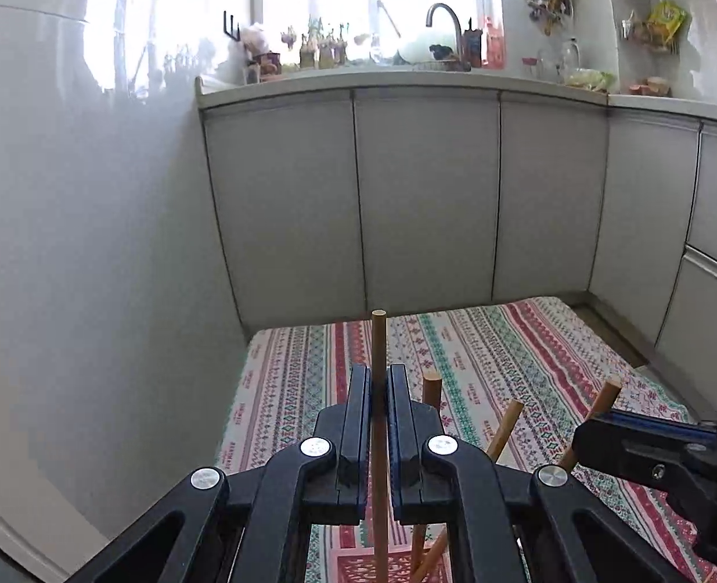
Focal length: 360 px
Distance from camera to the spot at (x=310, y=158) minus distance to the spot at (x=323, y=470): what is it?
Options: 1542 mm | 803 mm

803 mm

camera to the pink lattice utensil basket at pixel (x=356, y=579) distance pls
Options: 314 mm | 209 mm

209 mm

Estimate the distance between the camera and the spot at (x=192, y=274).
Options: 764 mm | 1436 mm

764 mm

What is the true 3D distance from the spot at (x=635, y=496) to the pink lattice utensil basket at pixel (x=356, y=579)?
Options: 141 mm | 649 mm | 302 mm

302 mm

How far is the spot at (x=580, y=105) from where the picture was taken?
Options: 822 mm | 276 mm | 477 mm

822 mm

